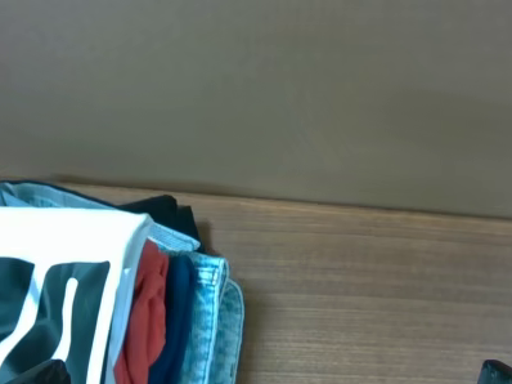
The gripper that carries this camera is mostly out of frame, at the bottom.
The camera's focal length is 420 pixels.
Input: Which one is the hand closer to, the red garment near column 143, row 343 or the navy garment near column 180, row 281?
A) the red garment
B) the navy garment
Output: A) the red garment
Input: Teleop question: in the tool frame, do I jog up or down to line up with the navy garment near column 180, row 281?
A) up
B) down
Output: B) down
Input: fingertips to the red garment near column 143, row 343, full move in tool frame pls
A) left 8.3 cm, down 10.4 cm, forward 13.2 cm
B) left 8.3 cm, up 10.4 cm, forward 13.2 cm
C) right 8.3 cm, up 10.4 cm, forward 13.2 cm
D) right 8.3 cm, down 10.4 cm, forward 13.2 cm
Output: A) left 8.3 cm, down 10.4 cm, forward 13.2 cm
